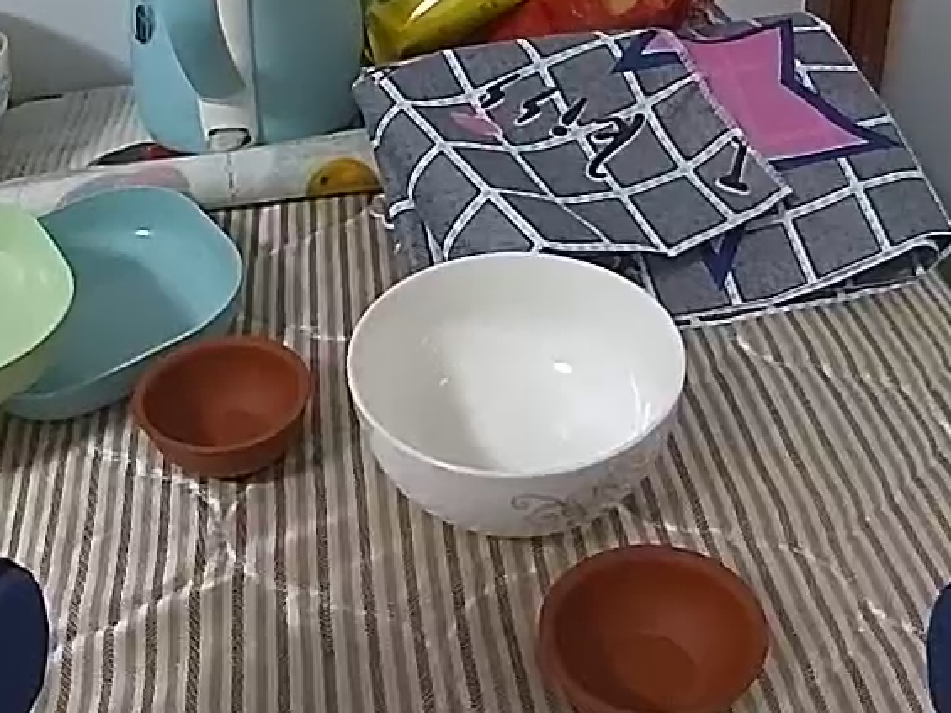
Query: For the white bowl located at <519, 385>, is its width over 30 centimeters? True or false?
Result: false
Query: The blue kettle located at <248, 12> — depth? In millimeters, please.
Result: 539 millimeters
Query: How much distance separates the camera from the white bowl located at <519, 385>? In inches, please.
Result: 16.2 inches
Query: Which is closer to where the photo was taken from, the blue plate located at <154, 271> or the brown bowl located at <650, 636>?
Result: the brown bowl
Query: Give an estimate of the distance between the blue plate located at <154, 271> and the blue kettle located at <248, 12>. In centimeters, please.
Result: 15.0 centimeters
